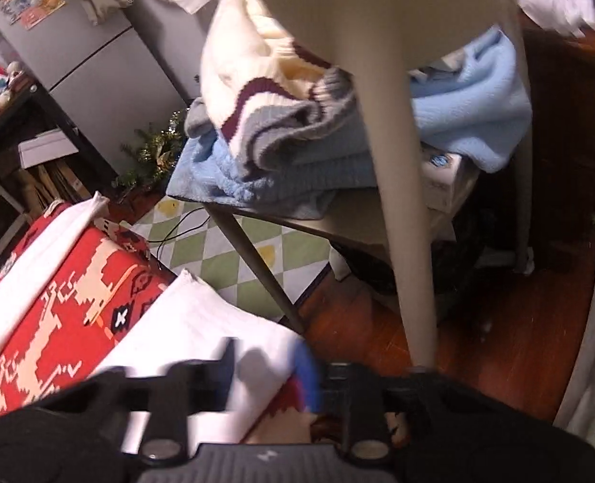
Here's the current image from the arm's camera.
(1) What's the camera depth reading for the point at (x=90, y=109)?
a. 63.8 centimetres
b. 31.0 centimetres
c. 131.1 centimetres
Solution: c. 131.1 centimetres
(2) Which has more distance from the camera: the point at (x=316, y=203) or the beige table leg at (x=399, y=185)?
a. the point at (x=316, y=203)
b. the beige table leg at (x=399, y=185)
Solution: a. the point at (x=316, y=203)
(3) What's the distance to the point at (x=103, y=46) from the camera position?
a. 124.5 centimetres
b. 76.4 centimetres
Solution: a. 124.5 centimetres
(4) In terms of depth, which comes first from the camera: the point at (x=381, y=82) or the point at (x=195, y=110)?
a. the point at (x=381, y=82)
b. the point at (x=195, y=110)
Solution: a. the point at (x=381, y=82)
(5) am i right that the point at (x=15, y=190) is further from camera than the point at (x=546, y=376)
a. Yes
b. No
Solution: a. Yes
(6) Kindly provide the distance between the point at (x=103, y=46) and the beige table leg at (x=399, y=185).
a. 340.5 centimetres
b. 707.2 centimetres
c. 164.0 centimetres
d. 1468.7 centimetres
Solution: c. 164.0 centimetres
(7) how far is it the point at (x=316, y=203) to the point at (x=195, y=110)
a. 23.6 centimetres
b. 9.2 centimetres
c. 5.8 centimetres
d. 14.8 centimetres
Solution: d. 14.8 centimetres
